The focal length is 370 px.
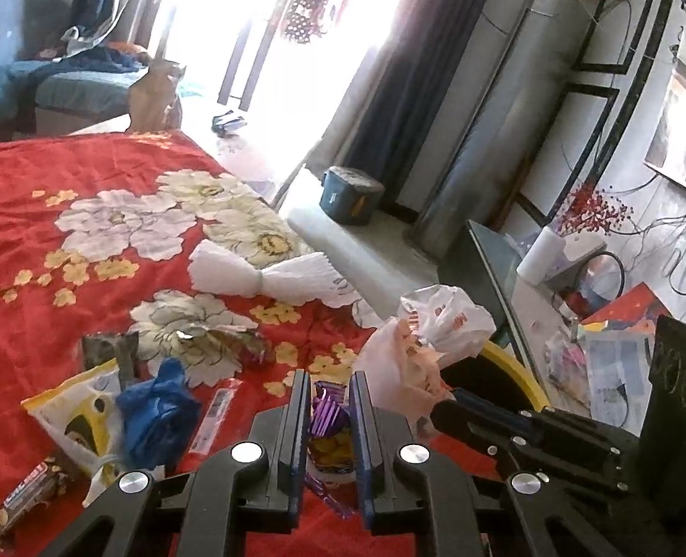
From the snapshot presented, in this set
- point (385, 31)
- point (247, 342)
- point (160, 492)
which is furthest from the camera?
point (385, 31)

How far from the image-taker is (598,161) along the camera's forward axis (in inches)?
48.94

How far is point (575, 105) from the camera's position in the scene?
1515mm

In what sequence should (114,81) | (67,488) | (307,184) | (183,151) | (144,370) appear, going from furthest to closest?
(307,184), (114,81), (183,151), (144,370), (67,488)

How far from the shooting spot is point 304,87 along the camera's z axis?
2.564 meters

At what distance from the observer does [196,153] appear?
1.879ft

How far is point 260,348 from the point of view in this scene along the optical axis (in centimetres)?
27.5

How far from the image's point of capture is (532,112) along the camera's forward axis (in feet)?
5.381

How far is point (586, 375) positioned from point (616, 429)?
0.717 m

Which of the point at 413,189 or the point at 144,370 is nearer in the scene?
the point at 144,370

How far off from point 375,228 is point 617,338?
1541 mm

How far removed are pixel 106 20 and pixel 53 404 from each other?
2696mm

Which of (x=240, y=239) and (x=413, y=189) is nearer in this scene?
(x=240, y=239)

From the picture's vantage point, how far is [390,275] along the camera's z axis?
5.723ft

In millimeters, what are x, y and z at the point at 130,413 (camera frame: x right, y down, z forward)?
(-122, 77, 175)

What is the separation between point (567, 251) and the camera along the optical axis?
3.921ft

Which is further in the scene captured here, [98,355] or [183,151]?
[183,151]

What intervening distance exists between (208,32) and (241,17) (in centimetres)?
30.3

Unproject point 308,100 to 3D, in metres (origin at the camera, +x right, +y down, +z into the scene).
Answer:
(-0.254, -1.363, 2.569)

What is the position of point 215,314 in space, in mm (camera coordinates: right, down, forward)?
(-111, 31, 305)

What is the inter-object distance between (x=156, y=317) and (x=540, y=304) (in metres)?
1.089

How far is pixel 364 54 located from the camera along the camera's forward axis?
5.921ft

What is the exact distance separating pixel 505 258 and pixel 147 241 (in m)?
1.211
